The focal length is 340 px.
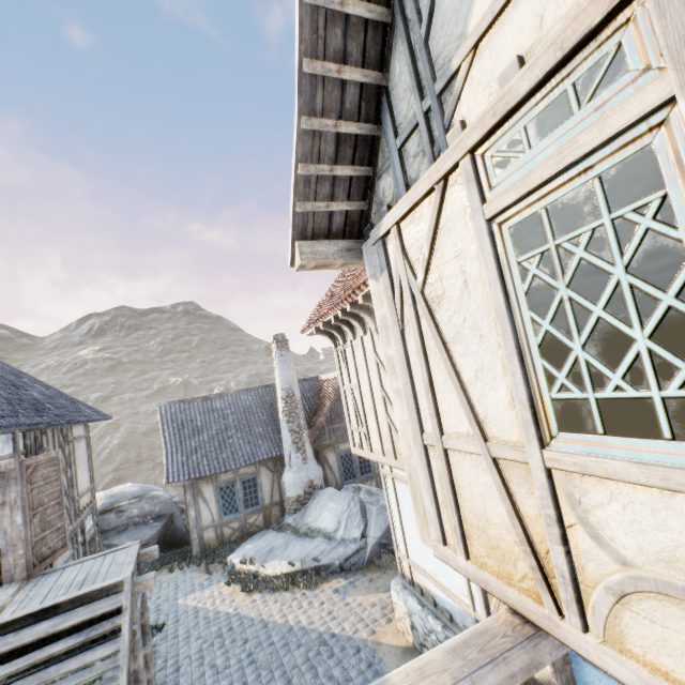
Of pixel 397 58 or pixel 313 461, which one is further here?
pixel 313 461

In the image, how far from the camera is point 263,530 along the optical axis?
13836mm

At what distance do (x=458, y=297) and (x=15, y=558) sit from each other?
9.11m

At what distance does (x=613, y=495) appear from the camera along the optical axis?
5.26 feet

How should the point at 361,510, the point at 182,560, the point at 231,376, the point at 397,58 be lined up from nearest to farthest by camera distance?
the point at 397,58
the point at 361,510
the point at 182,560
the point at 231,376

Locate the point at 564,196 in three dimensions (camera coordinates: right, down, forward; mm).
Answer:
(1061, -698, 1636)

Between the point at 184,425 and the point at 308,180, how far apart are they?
13908 millimetres

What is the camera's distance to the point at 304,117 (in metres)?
3.05

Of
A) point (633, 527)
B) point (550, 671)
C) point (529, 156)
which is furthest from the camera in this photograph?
point (550, 671)

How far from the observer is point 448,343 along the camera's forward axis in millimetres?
2539

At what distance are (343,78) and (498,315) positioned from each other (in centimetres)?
255

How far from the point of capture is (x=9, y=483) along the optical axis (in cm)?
655

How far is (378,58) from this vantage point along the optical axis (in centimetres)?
309

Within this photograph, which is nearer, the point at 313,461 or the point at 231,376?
the point at 313,461

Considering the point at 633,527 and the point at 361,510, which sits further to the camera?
the point at 361,510

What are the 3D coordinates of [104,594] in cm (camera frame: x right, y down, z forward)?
(-388, 411, 558)

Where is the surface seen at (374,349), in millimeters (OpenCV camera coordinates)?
(567, 125, 6152)

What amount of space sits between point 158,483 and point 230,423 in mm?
29689

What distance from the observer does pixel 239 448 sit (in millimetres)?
14281

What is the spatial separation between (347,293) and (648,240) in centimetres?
461

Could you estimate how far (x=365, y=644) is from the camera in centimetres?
738

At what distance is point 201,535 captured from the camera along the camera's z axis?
13.1 meters

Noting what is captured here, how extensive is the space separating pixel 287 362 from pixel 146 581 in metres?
9.37
